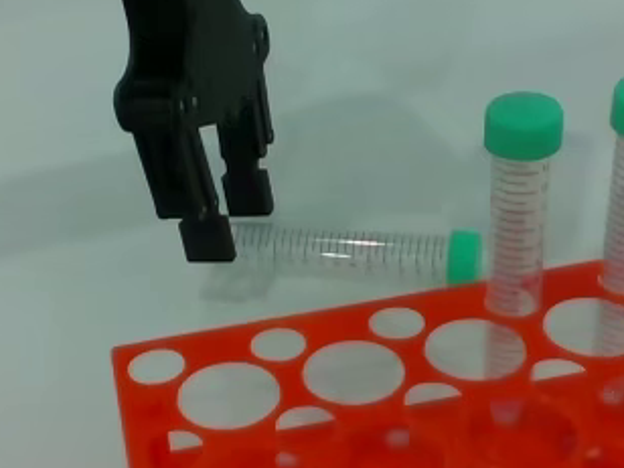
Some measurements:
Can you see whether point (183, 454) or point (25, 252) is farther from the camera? Point (25, 252).
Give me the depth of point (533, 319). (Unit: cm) 37.4 cm.
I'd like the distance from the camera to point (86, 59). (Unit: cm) 66.9 cm.
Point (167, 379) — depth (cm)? 38.2 cm.
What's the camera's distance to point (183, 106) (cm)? 41.8 cm.
